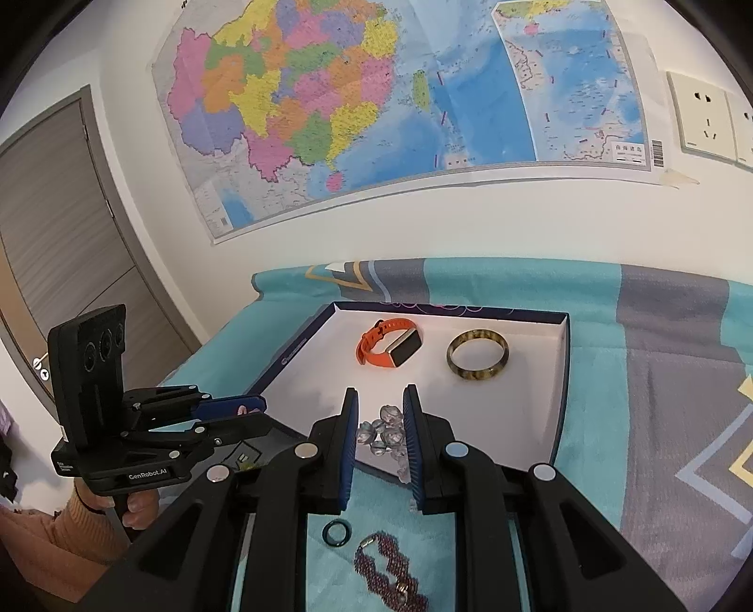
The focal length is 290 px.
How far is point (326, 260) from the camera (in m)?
0.50
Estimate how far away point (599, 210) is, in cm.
22.2
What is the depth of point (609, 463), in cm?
13.9
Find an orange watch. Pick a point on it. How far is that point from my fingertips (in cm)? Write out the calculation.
Where the fingertips would meet: at (381, 404), depth ≈ 12.9 cm
Orange watch: at (406, 345), depth ≈ 29.3 cm
Forward = object depth - fingertip depth = 29.3 - 12.9 = 16.4 cm
Right of the fingertips ≈ 2.7 cm
Down from the fingertips ≈ -1.6 cm
Total distance = √(forward² + right² + down²) = √(16.4² + 2.7² + (-1.6)²) = 16.7 cm
